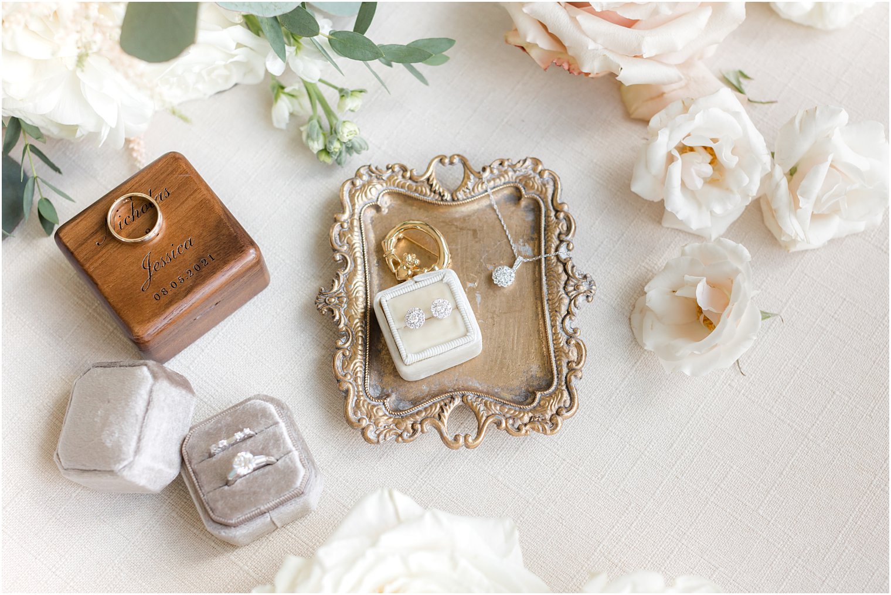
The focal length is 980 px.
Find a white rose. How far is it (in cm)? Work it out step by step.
Location: (702, 162)
Opposite edges: (679, 228), (727, 89)
Size in pixels = √((727 − 679)² + (228 − 89)²) = 147 px
True size ≈ 5.7 cm
Depth = focal length × true size ÷ size in pixels = 980 × 5.7 ÷ 147 = 38.0 cm
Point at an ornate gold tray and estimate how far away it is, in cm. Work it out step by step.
Location: (503, 315)
Opposite edges: (444, 155), (473, 446)
Size in pixels = √((473 − 444)² + (446 − 155)²) = 292 px
True size ≈ 11.4 cm
Depth = focal length × true size ÷ size in pixels = 980 × 11.4 ÷ 292 = 38.3 cm
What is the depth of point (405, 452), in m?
0.373
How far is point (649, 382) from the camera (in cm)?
38.2
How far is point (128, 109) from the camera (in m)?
0.367
